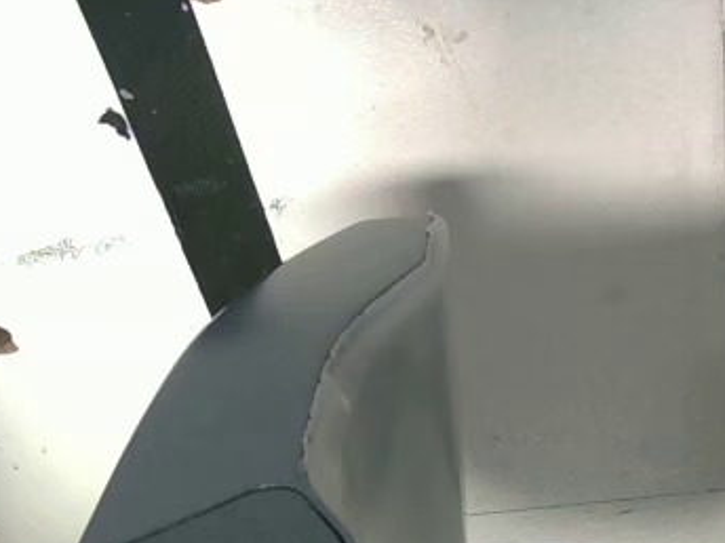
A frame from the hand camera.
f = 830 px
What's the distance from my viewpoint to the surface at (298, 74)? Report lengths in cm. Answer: 15.4 cm
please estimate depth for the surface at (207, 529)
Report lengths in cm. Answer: 7.3 cm
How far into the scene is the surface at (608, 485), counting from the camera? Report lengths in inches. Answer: 7.8 in
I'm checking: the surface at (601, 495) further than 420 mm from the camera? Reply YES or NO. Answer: NO
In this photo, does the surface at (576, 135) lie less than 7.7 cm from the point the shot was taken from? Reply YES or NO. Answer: NO
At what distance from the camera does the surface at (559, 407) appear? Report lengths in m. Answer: 0.188 m
